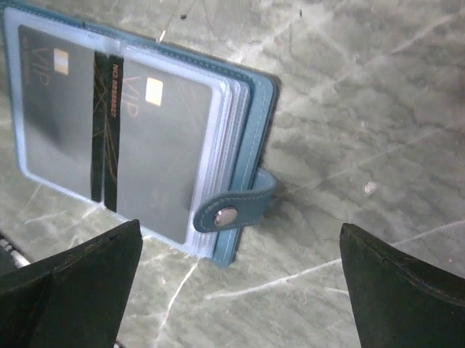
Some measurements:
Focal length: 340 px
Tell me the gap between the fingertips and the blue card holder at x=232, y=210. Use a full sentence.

The straight-line distance between the gripper tips and the blue card holder at x=232, y=210 is 1.8 centimeters.

